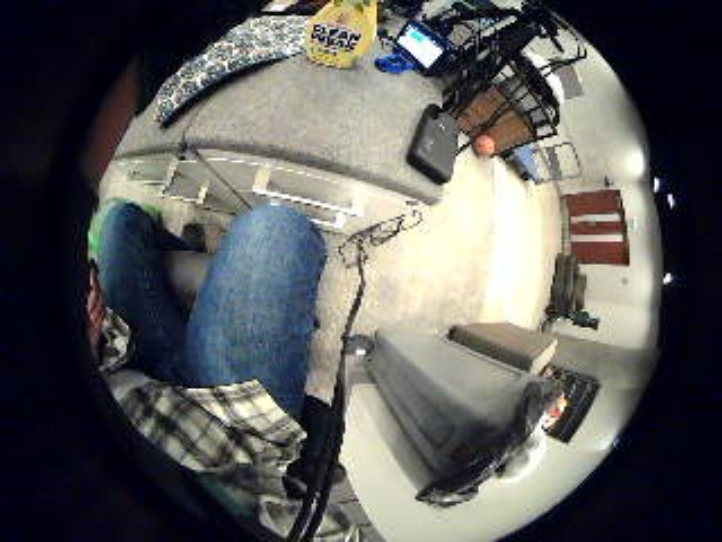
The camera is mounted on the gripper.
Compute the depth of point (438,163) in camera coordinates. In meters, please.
approximately 0.199 meters
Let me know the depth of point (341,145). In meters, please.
approximately 0.180 meters
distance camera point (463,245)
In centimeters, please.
approximately 102.1 centimeters
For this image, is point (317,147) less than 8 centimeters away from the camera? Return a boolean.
false
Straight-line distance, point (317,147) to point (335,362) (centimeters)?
approximately 86.0 centimeters
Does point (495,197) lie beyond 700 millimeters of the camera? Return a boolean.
true
